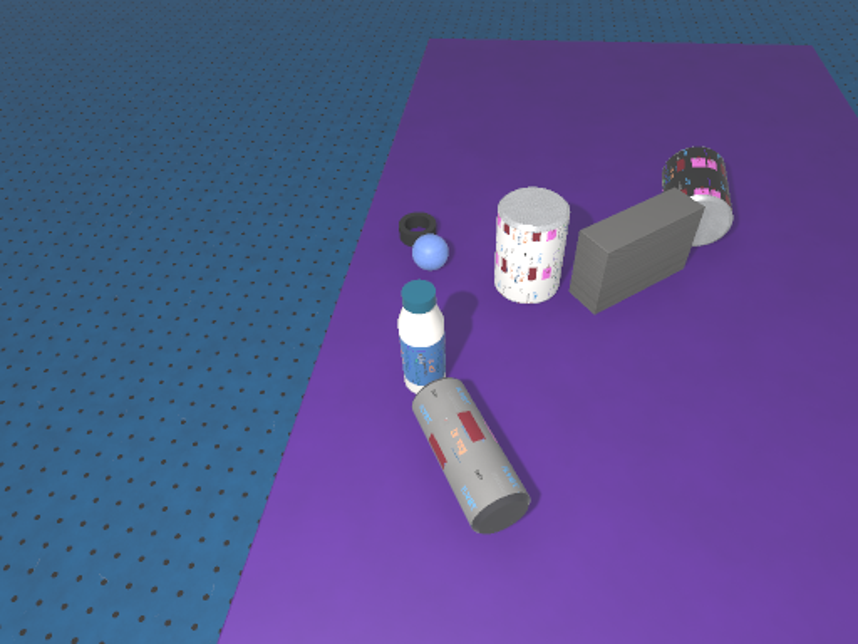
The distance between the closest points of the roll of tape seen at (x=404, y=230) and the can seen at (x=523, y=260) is 10 cm.
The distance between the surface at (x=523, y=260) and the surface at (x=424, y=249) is 12 cm.
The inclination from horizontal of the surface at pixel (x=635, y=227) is 1 degree.
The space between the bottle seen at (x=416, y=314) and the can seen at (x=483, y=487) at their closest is 2 cm.
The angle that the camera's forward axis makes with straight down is 43 degrees.
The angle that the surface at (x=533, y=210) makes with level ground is 0 degrees.
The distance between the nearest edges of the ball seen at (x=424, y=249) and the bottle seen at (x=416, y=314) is 13 cm.
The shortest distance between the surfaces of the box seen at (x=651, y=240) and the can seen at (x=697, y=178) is 1 cm.
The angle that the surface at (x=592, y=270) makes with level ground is 90 degrees.
